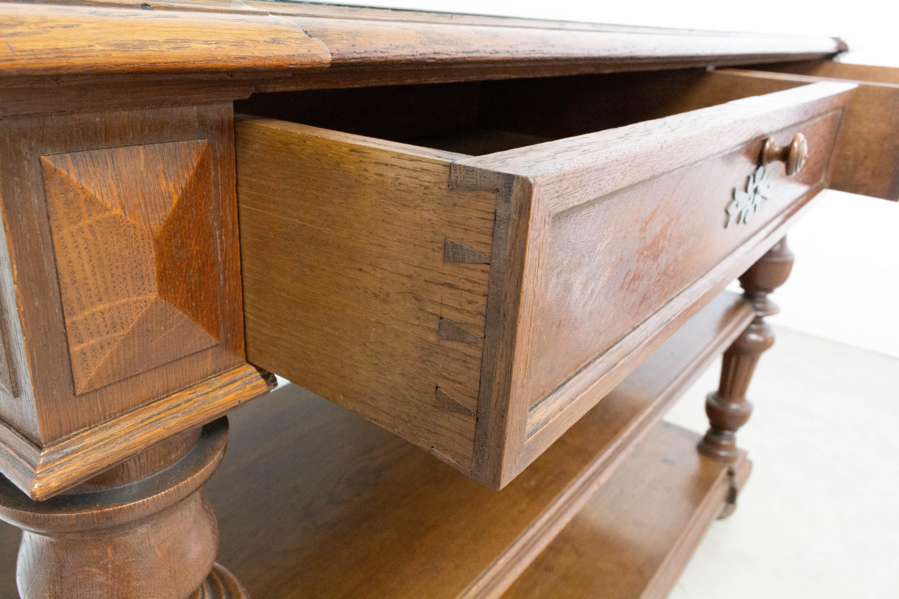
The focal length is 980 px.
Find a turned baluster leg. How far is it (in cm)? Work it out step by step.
Position in the image: (744, 356)
Endpoints: (714, 456), (782, 239)
Apparent size = sqrt((782 - 714)**2 + (456 - 239)**2) = 227 px
Actual size ~ 29.2 cm
Depth = focal length * actual size / apparent size = 980 * 29.2 / 227 = 126.1 cm
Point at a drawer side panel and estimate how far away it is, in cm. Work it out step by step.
Position in the image: (365, 277)
Endpoints: (273, 120), (470, 465)
Apparent size = sqrt((470 - 273)**2 + (465 - 120)**2) = 397 px
Actual size ~ 17.5 cm
Depth = focal length * actual size / apparent size = 980 * 17.5 / 397 = 43.2 cm
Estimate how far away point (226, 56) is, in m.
0.379
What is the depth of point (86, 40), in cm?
34.5
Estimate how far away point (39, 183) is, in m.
0.375
